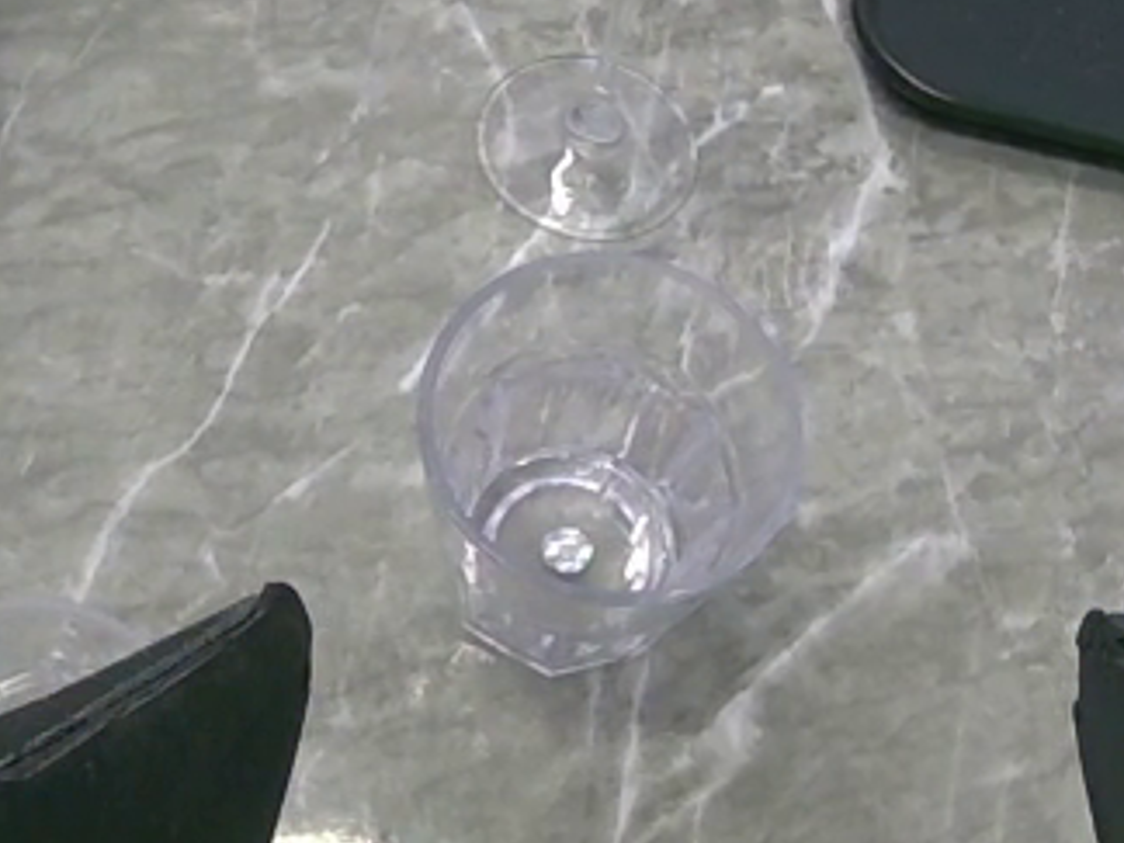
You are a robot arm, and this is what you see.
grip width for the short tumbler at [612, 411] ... 11.3 centimetres
